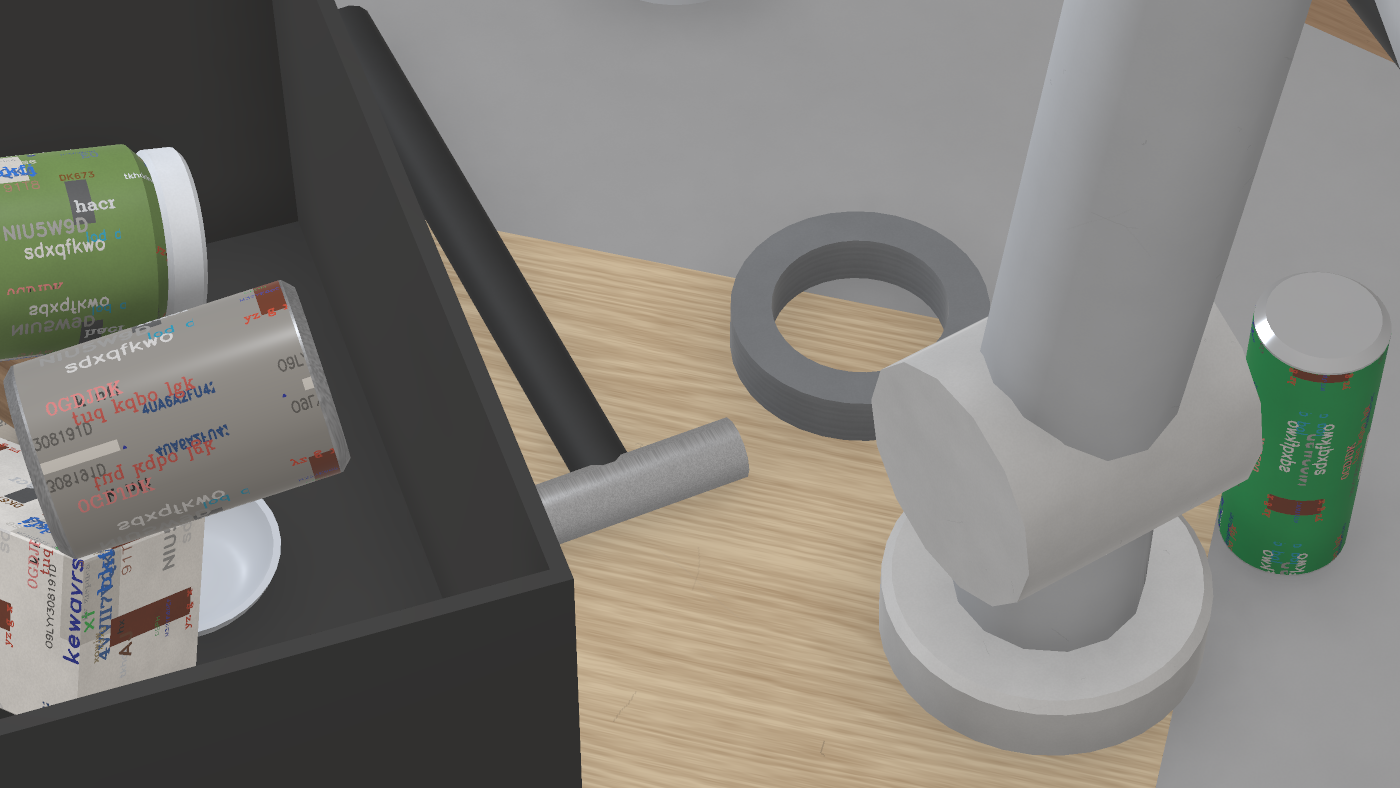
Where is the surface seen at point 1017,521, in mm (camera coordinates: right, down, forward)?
(115, 46, 1313)

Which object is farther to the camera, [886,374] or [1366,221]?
[1366,221]

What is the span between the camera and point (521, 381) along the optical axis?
1.532 meters

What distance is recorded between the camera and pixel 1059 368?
4.203ft

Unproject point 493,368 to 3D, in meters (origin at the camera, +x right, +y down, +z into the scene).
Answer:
(-0.089, -0.011, 1.557)

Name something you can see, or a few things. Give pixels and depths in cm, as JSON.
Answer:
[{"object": "jar", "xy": [95, 245], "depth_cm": 132.3}, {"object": "can", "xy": [175, 419], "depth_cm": 128.5}]

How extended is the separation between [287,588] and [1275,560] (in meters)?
0.402

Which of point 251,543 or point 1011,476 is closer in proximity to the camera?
point 1011,476

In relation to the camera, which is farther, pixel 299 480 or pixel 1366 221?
pixel 1366 221

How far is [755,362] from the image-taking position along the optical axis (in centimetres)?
152.8

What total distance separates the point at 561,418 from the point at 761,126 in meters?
0.215

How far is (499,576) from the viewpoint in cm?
131.4

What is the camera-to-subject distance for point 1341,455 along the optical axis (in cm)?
142.6

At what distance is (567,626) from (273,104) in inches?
16.18

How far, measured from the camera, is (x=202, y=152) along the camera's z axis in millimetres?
1559

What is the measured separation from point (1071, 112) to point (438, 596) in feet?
1.334

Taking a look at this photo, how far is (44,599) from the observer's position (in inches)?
52.68

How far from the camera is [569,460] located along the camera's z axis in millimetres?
1502
